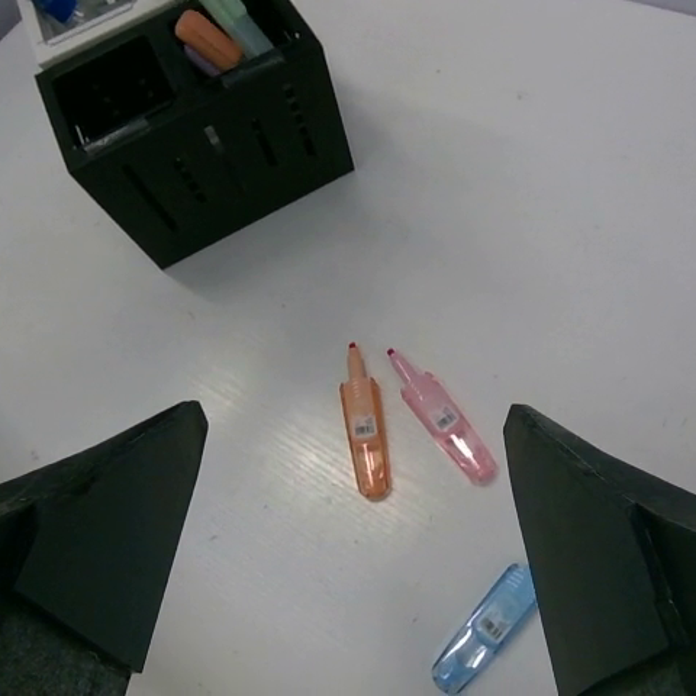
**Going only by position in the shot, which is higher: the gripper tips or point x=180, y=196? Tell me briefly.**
In the shot, point x=180, y=196 appears higher than the gripper tips.

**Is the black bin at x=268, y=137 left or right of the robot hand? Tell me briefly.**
Left, no doubt.

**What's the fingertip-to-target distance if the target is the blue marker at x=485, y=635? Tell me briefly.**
Estimated at 24.8 cm.

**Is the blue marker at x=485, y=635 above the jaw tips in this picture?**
No.

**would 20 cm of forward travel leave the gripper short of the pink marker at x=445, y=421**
No

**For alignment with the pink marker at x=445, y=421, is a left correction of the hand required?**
No

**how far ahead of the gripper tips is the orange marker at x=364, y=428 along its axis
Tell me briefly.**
Around 12.6 cm to go.

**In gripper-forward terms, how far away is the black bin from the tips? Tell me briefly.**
30.4 cm or so.

